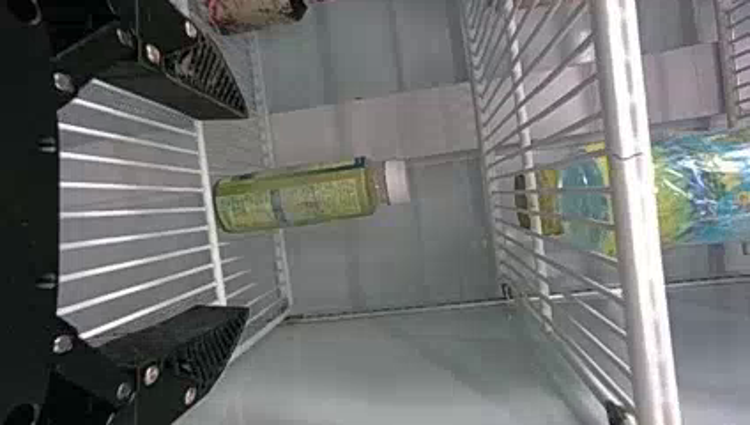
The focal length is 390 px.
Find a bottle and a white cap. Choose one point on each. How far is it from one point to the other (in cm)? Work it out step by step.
Bottle: pixel (313, 193), depth ≈ 33.8 cm
White cap: pixel (397, 177), depth ≈ 33.9 cm
Difference in the image plane ≈ 7.4 cm
Depth difference = 33.9 − 33.8 = 0.1 cm
Total distance = √(difference in the image plane² + depth difference²) = √(7.4² + 0.1²) = 7.4 cm
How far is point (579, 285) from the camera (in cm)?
46.4
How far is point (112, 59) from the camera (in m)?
0.120
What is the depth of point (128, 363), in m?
0.108
